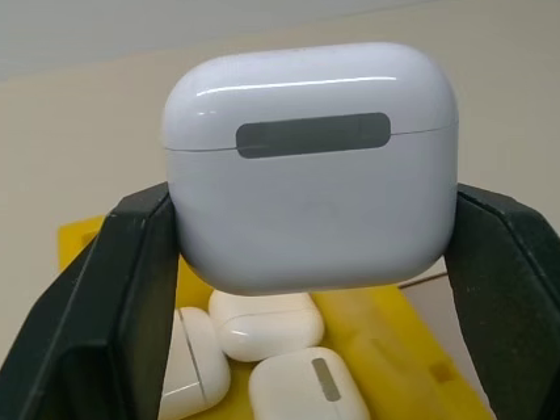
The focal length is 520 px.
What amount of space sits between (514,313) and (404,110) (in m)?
0.033

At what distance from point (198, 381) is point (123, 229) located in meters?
0.157

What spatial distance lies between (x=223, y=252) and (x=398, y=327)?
10.6cm

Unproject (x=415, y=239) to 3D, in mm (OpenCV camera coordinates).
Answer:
(22, 5, 88)

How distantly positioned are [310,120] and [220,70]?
0.65 inches

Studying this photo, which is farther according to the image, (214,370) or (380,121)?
(214,370)

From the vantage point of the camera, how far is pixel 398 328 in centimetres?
17.6

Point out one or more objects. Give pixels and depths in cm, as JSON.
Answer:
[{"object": "white case", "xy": [311, 164], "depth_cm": 8.3}]

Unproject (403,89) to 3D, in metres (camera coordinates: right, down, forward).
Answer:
(0.019, -0.019, 0.081)

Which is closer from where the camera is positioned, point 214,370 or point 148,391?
point 148,391

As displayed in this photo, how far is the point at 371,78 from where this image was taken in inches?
3.16

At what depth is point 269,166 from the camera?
82 mm

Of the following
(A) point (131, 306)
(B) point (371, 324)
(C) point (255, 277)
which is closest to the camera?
(A) point (131, 306)

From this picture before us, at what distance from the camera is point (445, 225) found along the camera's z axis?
8.9cm

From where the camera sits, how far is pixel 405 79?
3.17 inches

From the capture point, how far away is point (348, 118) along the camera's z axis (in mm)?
81

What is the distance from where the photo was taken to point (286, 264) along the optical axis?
0.290ft

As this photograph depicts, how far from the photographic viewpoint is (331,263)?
8.9 centimetres
